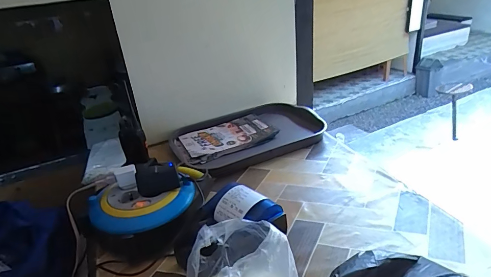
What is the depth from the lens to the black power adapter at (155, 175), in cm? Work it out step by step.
Edge pixels: (135, 179), (179, 179)
Real size across the view ≈ 7.7 cm
Apparent size = 179 − 135 = 44 px
Focal length ≈ 340 px
Depth = focal length × real size ÷ apparent size = 340 × 7.7 ÷ 44 = 59.5 cm
